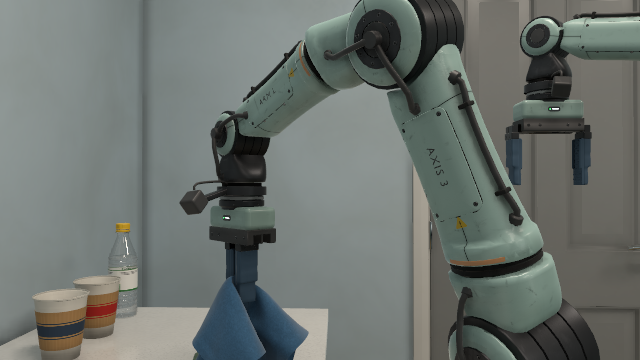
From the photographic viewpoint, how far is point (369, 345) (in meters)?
1.588

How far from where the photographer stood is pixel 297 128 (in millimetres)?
1602

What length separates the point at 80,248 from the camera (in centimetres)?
122.8

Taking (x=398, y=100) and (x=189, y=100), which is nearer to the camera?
(x=398, y=100)

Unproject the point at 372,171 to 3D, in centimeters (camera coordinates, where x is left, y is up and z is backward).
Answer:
(-17.3, 2.8, -159.3)

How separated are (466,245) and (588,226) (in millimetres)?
1364

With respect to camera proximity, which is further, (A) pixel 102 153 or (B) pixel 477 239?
(A) pixel 102 153

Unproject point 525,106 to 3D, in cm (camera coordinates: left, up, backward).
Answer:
(-32.4, 11.6, -76.1)

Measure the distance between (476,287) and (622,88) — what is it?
1477mm

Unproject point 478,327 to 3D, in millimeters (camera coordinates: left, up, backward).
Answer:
(-143, -133, -436)

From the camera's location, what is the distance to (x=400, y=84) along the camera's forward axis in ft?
1.413

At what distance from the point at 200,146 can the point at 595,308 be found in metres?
1.399

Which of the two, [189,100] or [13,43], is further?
[189,100]

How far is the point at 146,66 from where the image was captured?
1622 mm

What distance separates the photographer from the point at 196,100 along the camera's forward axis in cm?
161.5

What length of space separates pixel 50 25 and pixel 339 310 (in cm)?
114.6

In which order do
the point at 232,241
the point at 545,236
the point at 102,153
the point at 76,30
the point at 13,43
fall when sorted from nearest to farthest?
the point at 232,241
the point at 13,43
the point at 76,30
the point at 102,153
the point at 545,236

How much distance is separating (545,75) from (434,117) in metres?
0.423

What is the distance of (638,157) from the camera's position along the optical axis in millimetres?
1568

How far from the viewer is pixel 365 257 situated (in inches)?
62.64

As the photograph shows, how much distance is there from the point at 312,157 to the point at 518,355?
1.229 meters

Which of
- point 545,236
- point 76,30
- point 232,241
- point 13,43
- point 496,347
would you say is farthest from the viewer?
point 545,236

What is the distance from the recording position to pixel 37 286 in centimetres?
105.1
